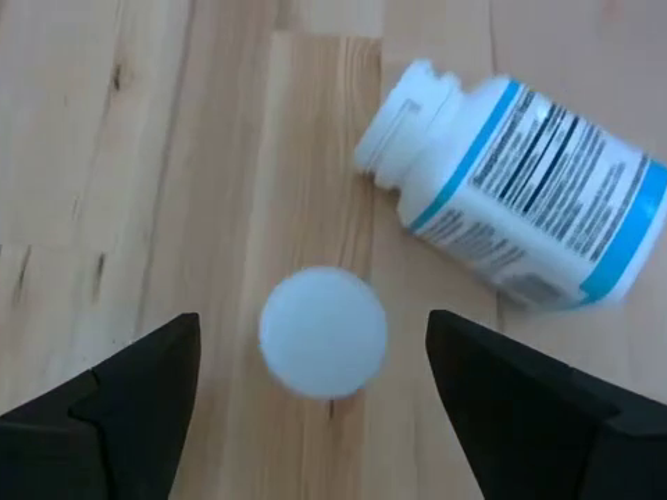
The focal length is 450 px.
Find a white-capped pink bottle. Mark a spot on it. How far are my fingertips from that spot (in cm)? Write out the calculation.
Where the fingertips would meet: at (314, 333), depth ≈ 11.0 cm
White-capped pink bottle: at (323, 331), depth ≈ 9.1 cm
Forward = object depth - fingertip depth = 9.1 - 11.0 = -1.9 cm
Right of the fingertips ≈ 0.0 cm
Down from the fingertips ≈ -0.4 cm
Straight-line distance = sqrt(forward^2 + right^2 + down^2) = sqrt((-1.9)^2 + 0.0^2 + (-0.4)^2) = 1.9 cm
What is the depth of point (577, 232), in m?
0.120
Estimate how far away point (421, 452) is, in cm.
14.2
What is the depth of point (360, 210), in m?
0.162
